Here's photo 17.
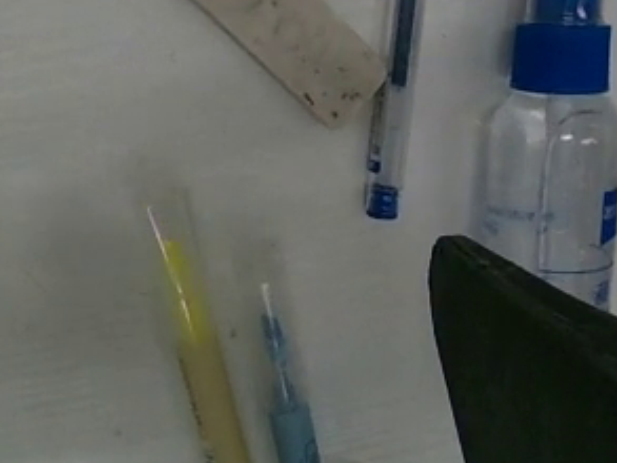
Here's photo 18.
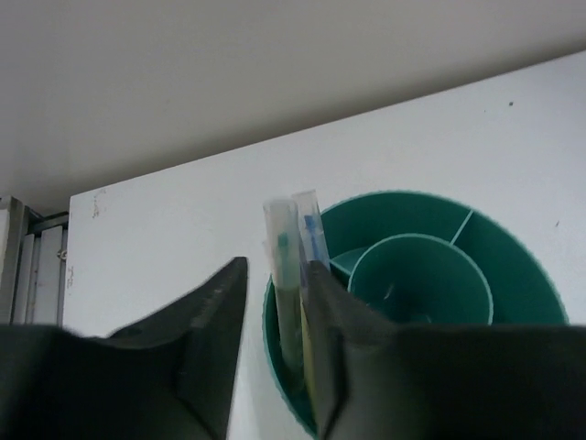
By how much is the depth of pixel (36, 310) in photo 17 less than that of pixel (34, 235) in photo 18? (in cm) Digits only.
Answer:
16.4
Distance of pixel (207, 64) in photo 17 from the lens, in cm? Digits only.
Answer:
19.5
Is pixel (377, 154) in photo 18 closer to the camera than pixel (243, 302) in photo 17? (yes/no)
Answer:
No
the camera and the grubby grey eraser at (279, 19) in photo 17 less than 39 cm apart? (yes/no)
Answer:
Yes
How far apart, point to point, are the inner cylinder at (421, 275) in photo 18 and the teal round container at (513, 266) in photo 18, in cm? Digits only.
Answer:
5.2
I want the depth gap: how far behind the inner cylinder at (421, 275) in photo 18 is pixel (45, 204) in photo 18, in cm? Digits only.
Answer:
18.9
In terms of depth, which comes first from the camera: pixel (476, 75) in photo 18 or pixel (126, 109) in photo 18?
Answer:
pixel (126, 109) in photo 18
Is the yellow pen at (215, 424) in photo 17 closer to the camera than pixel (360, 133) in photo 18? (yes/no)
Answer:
Yes
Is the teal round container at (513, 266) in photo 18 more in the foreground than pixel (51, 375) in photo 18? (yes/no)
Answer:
No
